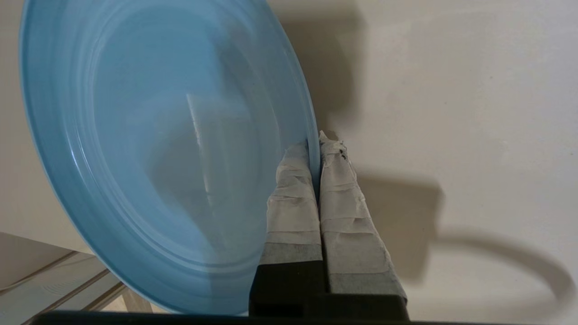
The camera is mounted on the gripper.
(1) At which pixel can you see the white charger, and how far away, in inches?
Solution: This image doesn't seem to have a white charger in it.
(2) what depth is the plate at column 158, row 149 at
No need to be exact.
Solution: Roughly 8 inches
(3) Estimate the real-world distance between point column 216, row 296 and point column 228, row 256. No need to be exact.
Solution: Roughly 1 inch
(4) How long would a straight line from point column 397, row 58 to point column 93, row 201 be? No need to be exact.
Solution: Roughly 8 inches
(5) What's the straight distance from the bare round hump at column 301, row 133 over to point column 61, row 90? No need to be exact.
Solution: There isn't a bare round hump in this view.
